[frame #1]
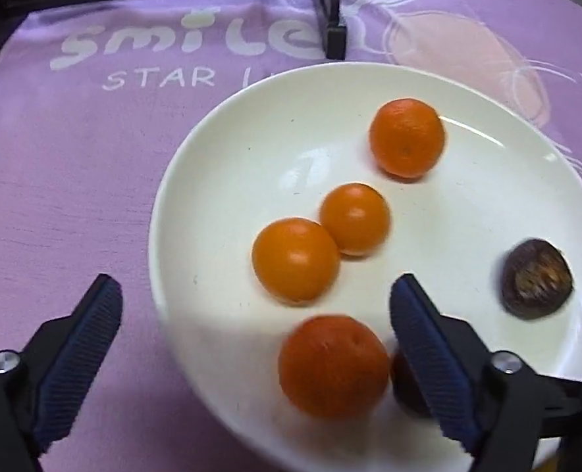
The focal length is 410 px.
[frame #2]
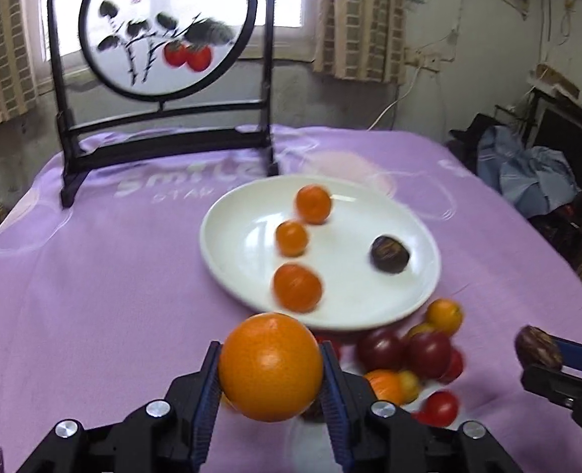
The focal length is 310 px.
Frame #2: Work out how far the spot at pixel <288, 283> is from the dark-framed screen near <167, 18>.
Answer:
My estimate is 41.8cm.
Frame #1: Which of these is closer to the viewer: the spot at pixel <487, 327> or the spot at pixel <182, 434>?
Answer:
The spot at pixel <182, 434>, I think.
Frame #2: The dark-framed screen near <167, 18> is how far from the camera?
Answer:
Depth: 35.0cm.
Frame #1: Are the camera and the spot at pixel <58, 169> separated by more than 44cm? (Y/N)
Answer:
N.
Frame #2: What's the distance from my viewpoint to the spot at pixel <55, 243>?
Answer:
It's about 31.5cm away.
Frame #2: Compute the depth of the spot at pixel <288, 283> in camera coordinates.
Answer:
Its depth is about 25.1cm.
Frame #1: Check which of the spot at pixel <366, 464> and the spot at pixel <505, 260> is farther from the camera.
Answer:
My answer is the spot at pixel <505, 260>.
